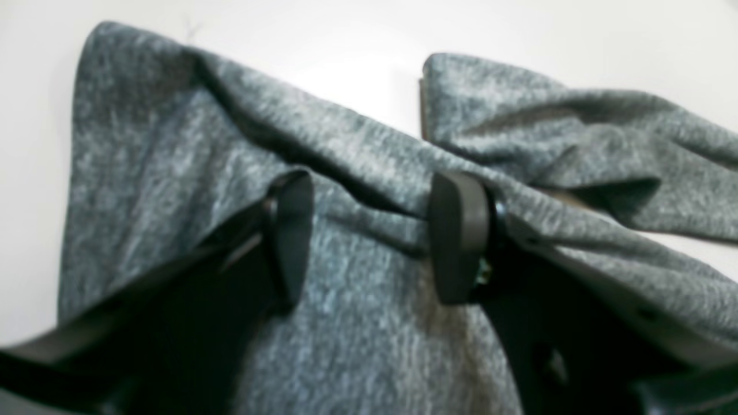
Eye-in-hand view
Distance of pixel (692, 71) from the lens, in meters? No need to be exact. 0.18m
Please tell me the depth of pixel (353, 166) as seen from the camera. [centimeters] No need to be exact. 12cm
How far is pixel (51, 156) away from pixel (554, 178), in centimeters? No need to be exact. 20cm
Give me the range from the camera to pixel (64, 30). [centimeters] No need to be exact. 13cm
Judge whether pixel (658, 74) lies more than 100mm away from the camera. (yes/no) yes
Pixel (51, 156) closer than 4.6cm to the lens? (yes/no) no
